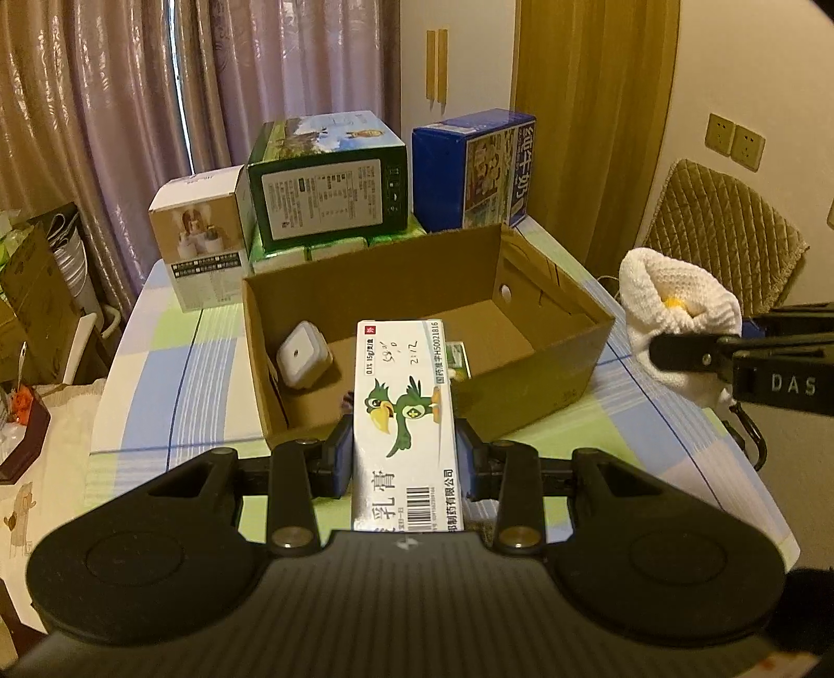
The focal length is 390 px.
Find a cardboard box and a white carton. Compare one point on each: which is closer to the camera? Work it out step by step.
Cardboard box: pixel (201, 215), depth ≈ 46.1 cm
White carton: pixel (406, 488), depth ≈ 12.9 cm
Depths: 12.9 < 46.1
Closer to the camera: white carton
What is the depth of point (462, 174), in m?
0.517
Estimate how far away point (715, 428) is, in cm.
38.3
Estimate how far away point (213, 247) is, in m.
0.498
